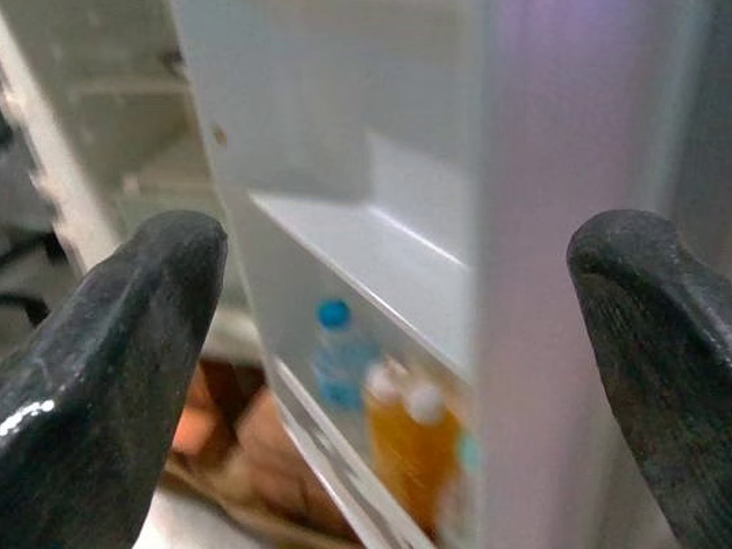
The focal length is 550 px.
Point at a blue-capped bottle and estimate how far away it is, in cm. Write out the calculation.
Position in the image: (348, 349)
Edge pixels: (315, 352), (378, 356)
Size in the image = sqrt((378 - 315)^2 + (356 - 352)^2) = 63 px
True size ≈ 6.6 cm
Distance = focal length * true size / size in the image = 550 * 6.6 / 63 = 57.6 cm
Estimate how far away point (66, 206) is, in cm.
82.8
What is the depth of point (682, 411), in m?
0.070
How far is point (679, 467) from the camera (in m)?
0.071
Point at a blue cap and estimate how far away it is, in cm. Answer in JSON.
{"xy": [333, 315], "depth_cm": 52.6}
